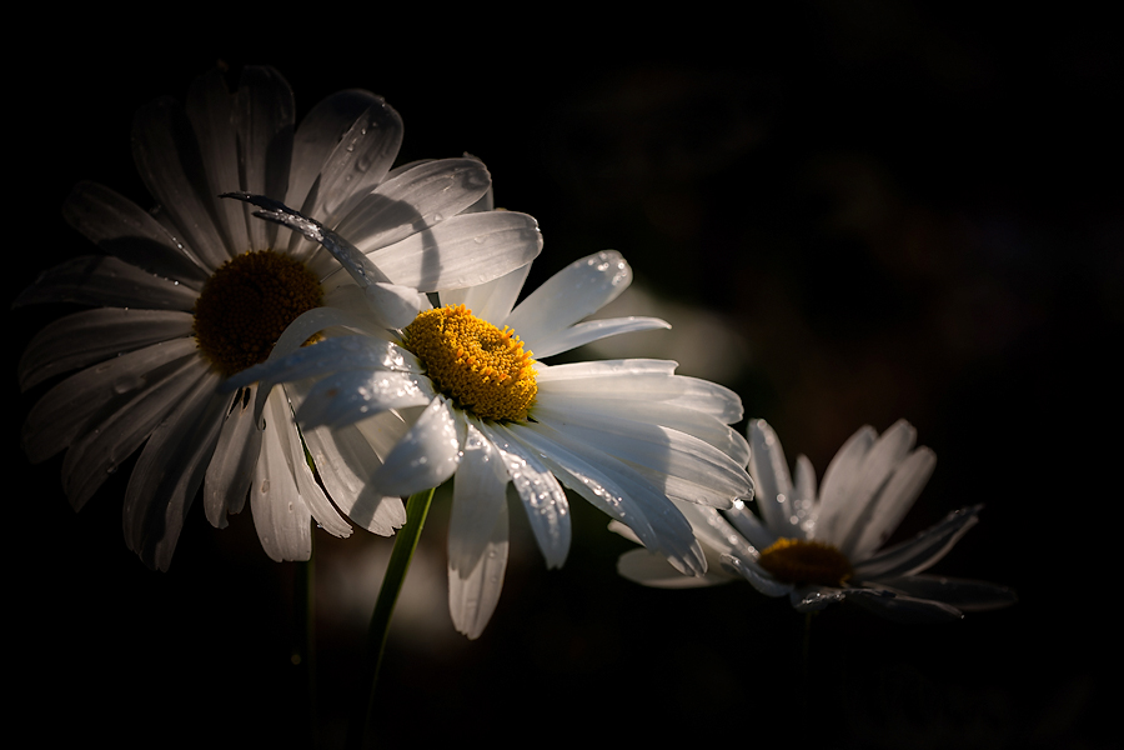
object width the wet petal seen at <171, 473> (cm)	0.9
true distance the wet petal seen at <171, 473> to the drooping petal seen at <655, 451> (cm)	6.5
